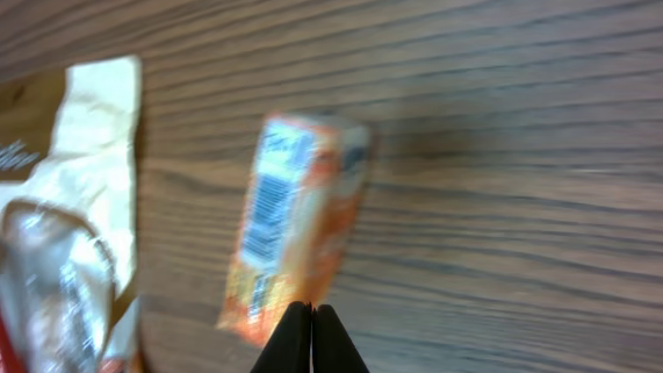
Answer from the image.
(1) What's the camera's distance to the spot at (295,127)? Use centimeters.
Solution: ~10.9 centimeters
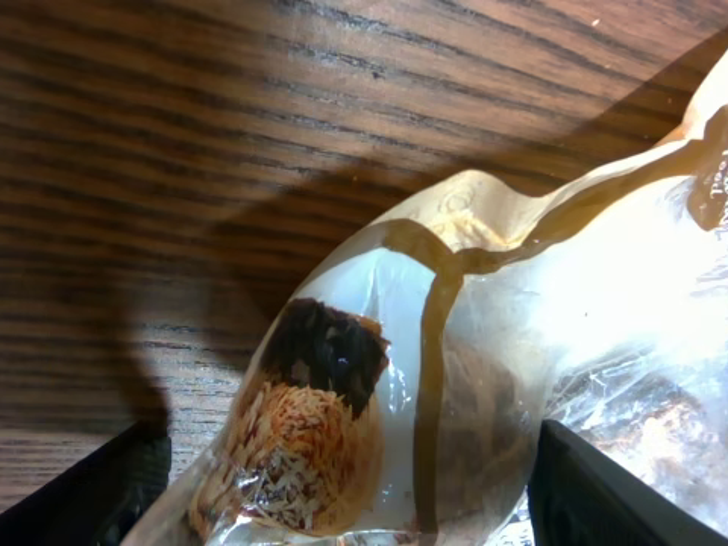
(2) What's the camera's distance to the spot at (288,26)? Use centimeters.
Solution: ~7.3 centimeters
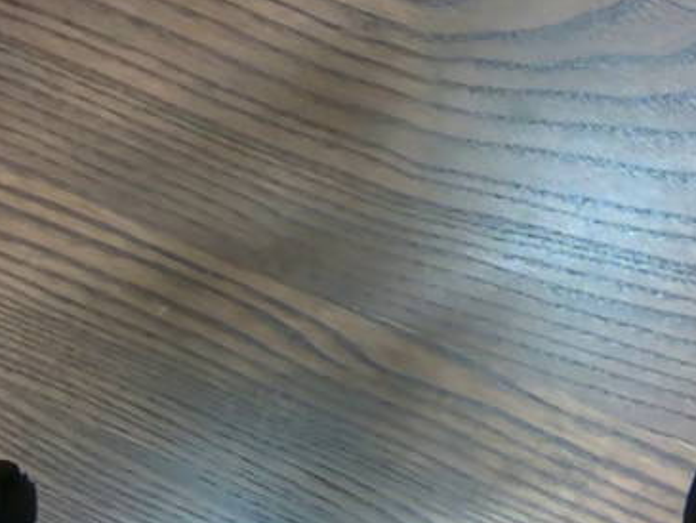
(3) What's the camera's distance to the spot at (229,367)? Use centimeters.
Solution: ~20.4 centimeters
